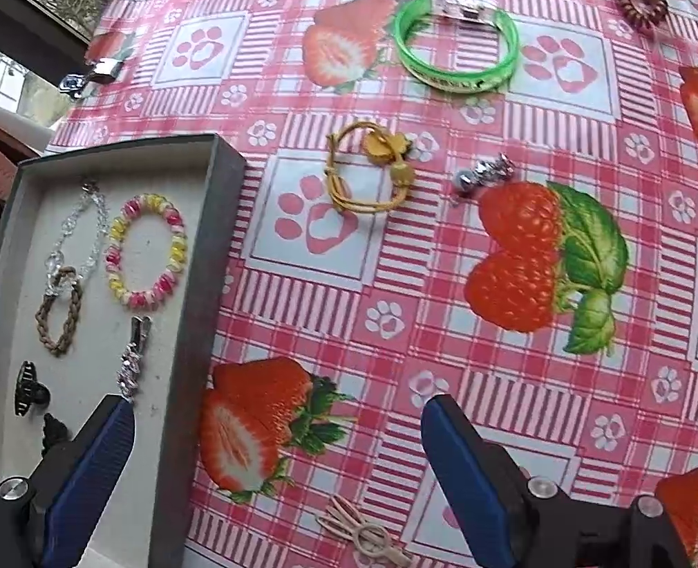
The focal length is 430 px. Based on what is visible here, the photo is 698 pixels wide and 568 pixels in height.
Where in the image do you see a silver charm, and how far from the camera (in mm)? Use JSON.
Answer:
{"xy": [485, 173], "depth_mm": 211}

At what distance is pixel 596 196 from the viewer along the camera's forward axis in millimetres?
197

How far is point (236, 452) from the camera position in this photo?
0.220 metres

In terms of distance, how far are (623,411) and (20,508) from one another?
23.8 centimetres

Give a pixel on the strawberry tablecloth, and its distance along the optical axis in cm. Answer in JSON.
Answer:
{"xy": [634, 371], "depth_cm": 17.9}

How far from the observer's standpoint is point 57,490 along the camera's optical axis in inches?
2.45

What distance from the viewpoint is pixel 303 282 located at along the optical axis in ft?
0.745

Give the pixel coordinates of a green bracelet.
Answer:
[457, 46]

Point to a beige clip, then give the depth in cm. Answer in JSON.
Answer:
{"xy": [364, 533], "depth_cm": 19.4}

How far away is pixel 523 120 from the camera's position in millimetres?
214

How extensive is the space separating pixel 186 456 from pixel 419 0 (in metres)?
0.311

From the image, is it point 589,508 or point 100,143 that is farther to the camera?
point 100,143

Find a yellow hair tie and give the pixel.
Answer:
(368, 170)

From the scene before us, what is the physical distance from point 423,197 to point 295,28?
15.9cm

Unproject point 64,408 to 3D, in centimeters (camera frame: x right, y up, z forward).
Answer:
(-20.1, -9.1, 24.6)

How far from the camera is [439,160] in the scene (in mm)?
222

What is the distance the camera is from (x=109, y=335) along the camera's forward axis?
246mm

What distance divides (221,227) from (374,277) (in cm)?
8.9

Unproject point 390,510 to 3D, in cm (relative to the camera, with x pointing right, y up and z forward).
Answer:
(2.5, -11.5, 19.6)

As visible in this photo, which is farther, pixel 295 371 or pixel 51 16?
pixel 51 16

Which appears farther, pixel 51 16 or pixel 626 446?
pixel 51 16

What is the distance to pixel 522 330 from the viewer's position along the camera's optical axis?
0.646 ft
